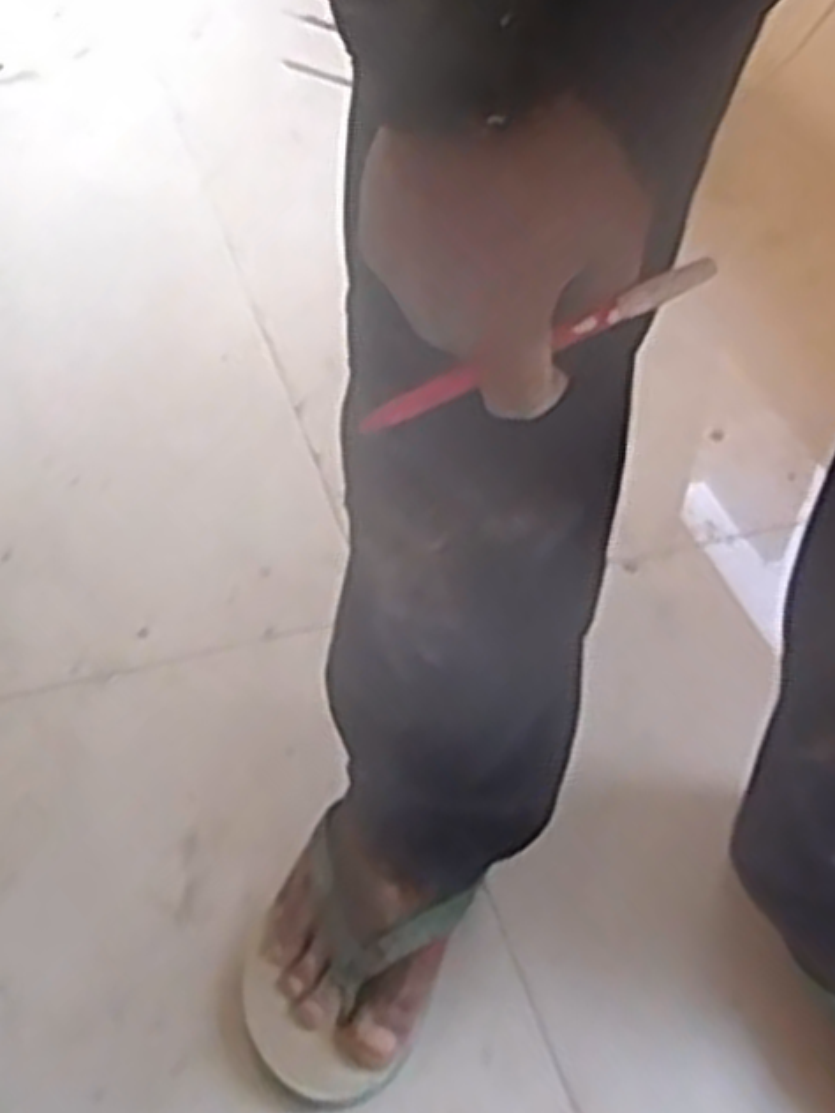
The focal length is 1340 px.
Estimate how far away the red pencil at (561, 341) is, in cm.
52.3
